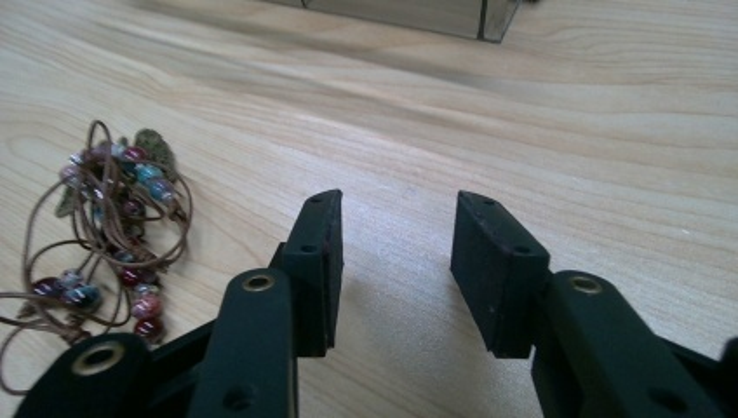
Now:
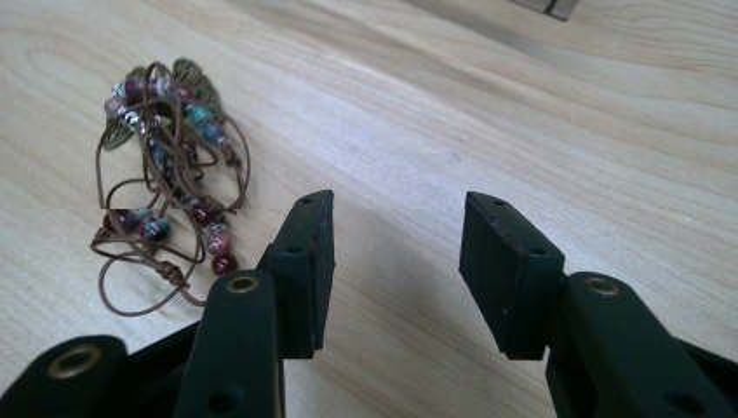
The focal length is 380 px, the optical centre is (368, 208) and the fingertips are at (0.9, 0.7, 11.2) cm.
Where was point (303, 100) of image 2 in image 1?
[255, 153]
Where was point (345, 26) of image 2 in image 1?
[300, 86]
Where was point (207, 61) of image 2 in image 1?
[169, 130]
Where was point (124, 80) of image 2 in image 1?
[82, 150]
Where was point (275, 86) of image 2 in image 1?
[230, 144]
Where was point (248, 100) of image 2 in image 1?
[202, 159]
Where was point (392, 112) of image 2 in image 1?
[343, 155]
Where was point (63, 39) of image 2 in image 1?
[42, 125]
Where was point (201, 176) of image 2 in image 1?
[142, 234]
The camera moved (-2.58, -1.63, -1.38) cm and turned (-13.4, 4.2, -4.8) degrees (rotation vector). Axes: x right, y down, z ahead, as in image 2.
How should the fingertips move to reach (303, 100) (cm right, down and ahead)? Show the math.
In image 1: (255, 153)
Lens distortion: small
Without the rotation = (255, 153) rotated by (13.4, -4.2, 4.8) degrees = (224, 43)
Shift in x = 224 - 303 = -79 px
Pixels from centre = 224 - 368 = -144 px
Depth = (focal length * move right - pixels from centre * move ahead) / shift = (380 * (-2.58) - (-144) * (-1.38)) / (-79) = (-980.4 - 198.72) / (-79) = -1179.12 / (-79) = 14.9 cm
Right of the camera = (x - centre x) * depth / focal length = (303 - 368) * 14.9 / 380 = -2.5 cm
Down from the camera = (y - centre y) * depth / focal length = (100 - 208) * 14.9 / 380 = -4.2 cm
Offset = (right, down, depth) - fingertips = (-2.5, -4.2, 14.9) - (0.9, 0.7, 11.2) = (-3.4, -4.9, 3.7) cm
Would closing now pinch that exact spot? no
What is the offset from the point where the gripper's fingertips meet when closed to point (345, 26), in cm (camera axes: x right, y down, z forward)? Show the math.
In image 1: (300, 86)
Lens distortion: small
Without the rotation = (300, 86) rotated by (13.4, -4.2, 4.8) degrees = (277, -33)
Shift in x = 277 - 345 = -68 px
Pixels from centre = 277 - 368 = -91 px
Depth = (focal length * move right - pixels from centre * move ahead) / shift = (380 * (-2.58) - (-91) * (-1.38)) / (-68) = (-980.4 - 125.58) / (-68) = -1105.98 / (-68) = 16.3 cm
Right of the camera = (x - centre x) * depth / focal length = (345 - 368) * 16.3 / 380 = -1.0 cm
Down from the camera = (y - centre y) * depth / focal length = (26 - 208) * 16.3 / 380 = -7.8 cm
Offset = (right, down, depth) - fingertips = (-1.0, -7.8, 16.3) - (0.9, 0.7, 11.2) = (-1.9, -8.5, 5.1) cm
Would closing now pinch that exact spot? no
